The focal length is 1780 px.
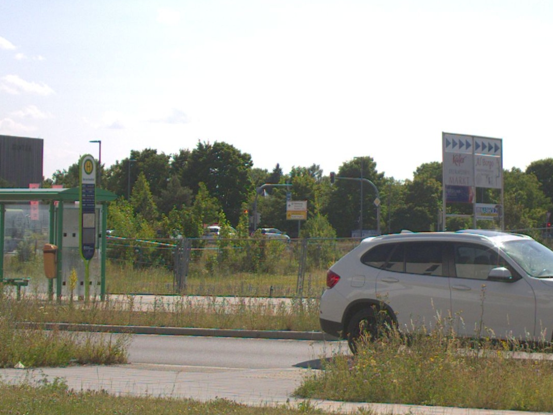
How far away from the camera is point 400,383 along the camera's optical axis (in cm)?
1581

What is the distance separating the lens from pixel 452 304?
20567 millimetres

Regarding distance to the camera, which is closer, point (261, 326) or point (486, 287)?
point (486, 287)

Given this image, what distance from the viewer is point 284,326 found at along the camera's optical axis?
25.9m

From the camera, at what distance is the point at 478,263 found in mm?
20560

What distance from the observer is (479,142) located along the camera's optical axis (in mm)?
32680

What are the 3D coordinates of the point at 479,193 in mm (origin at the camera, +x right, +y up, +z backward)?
(3723, 261, -32536)

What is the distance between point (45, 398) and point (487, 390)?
171 inches

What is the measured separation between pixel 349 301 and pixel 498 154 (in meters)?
12.5

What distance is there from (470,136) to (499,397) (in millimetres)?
17661

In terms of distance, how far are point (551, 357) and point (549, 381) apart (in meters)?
2.23

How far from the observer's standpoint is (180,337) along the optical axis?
25.5 m

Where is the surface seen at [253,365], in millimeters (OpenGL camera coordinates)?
(-271, -1827, -20680)

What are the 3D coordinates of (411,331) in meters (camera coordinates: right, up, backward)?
(1.33, -1.21, -17.48)

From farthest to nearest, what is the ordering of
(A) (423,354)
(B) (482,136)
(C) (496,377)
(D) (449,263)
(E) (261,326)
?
(B) (482,136) > (E) (261,326) > (D) (449,263) > (A) (423,354) > (C) (496,377)

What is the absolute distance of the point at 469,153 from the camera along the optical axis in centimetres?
3238

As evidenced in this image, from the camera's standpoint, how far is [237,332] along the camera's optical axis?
25860mm

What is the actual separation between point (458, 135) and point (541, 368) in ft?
51.1

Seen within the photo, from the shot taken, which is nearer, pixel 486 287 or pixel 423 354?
pixel 423 354

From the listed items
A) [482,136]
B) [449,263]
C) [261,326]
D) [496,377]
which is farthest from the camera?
[482,136]

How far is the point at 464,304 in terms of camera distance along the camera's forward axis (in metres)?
20.5

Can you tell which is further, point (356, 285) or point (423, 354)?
point (356, 285)

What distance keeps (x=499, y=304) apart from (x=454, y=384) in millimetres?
4774
